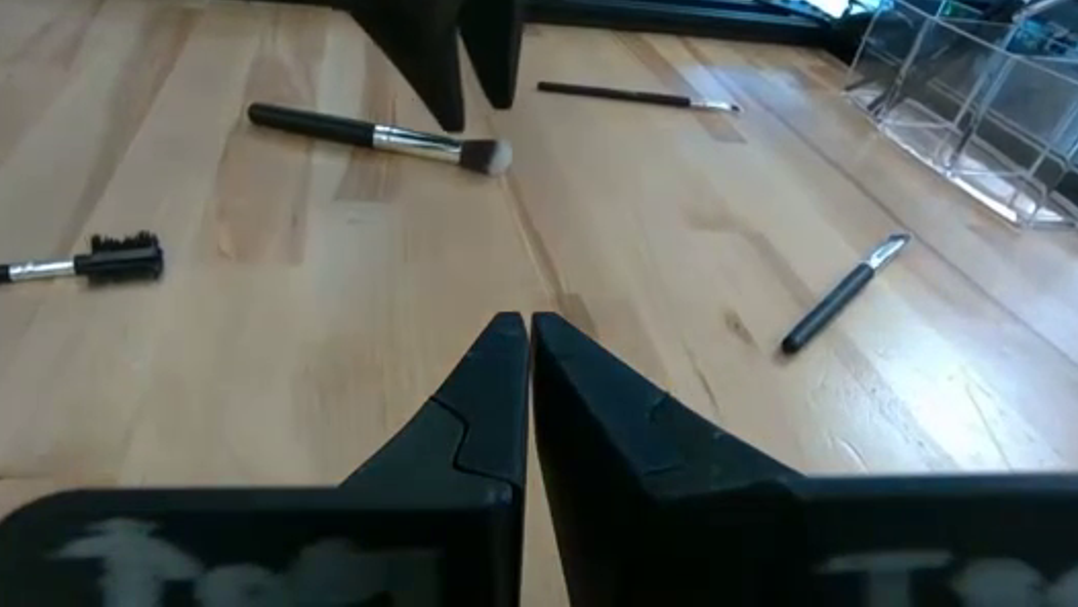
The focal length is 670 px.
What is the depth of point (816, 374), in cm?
24.9
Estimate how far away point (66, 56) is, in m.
0.390
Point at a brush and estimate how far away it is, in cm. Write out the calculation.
Pixel: (482, 156)
Edge pixels: (251, 119), (510, 160)
Apparent span = sqrt((510 - 251)^2 + (160 - 119)^2) = 262 px
Actual span: about 13.7 cm
Distance from the camera = focal length * actual span / apparent span = 670 * 13.7 / 262 = 35.0 cm
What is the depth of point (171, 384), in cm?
20.7
